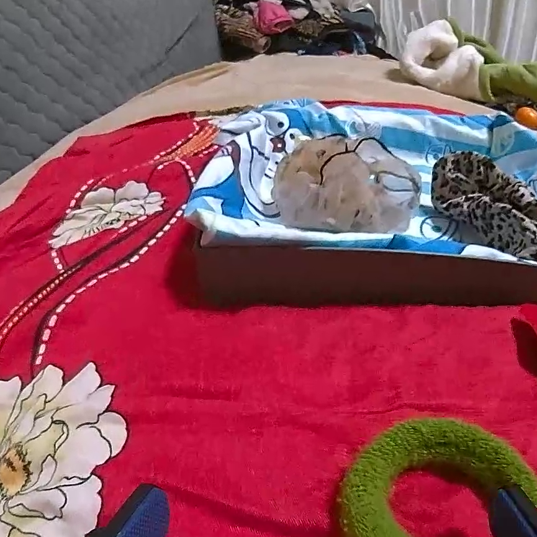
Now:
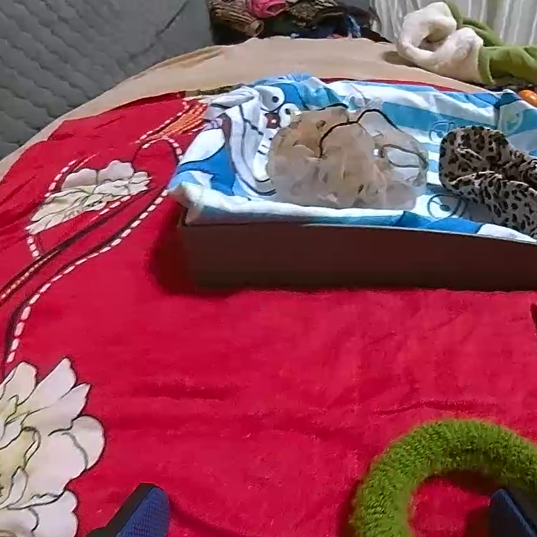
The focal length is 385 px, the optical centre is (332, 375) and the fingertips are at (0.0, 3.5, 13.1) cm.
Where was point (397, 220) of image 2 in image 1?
[387, 242]
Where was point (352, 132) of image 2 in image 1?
[349, 161]
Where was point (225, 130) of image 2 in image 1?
[234, 157]
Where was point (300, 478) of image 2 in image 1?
[295, 466]
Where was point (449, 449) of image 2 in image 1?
[424, 441]
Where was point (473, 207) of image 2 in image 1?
[463, 227]
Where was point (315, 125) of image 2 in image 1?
[316, 153]
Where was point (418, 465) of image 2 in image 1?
[397, 454]
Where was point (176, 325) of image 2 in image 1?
[190, 335]
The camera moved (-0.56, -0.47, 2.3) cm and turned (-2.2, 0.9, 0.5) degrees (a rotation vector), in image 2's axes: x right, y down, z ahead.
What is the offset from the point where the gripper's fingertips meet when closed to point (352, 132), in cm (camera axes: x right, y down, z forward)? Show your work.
Same point in image 1: (349, 161)
Lens distortion: too large to triangulate
Depth ≈ 19.3 cm
Right of the camera ≈ 1.2 cm
Down from the camera ≈ -14.3 cm
From the fingertips = (right, down, depth) − fingertips = (1.2, -14.3, 19.3) − (0.0, 3.5, 13.1) = (1.2, -17.8, 6.2) cm
Between the fingers? no
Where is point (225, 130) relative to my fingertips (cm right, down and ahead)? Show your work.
Same point in image 1: (234, 157)
Lens distortion: too large to triangulate
Depth ≈ 20.2 cm
Right of the camera ≈ -6.8 cm
Down from the camera ≈ -15.6 cm
From the fingertips = (right, down, depth) − fingertips = (-6.8, -15.6, 20.2) − (0.0, 3.5, 13.1) = (-6.8, -19.1, 7.1) cm
Between the fingers? no
